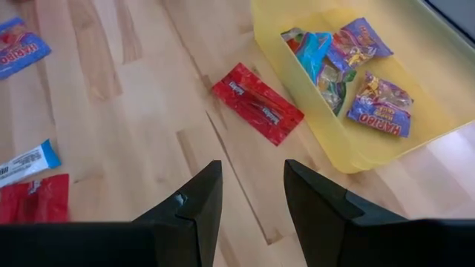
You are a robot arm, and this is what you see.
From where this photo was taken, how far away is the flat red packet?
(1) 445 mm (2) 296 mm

2

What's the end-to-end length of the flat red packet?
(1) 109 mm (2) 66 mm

1

